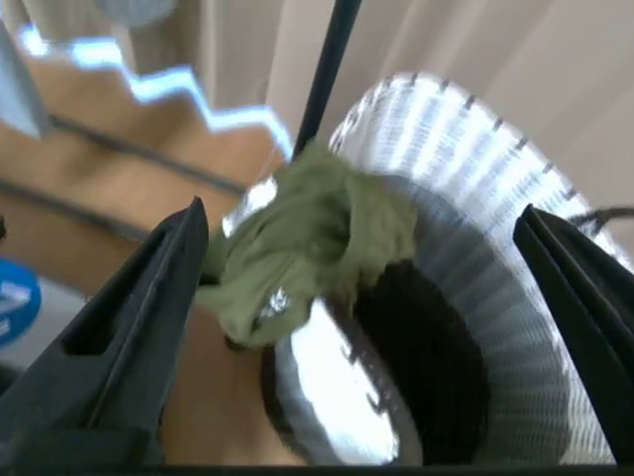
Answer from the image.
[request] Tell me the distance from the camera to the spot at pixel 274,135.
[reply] 833 mm
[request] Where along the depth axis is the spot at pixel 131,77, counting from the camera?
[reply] 813 mm
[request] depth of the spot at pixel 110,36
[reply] 820 mm
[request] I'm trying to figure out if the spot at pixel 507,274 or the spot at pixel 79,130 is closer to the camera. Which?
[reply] the spot at pixel 507,274
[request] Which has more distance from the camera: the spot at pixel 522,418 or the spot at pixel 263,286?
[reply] the spot at pixel 522,418
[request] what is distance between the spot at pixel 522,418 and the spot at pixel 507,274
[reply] 191 mm
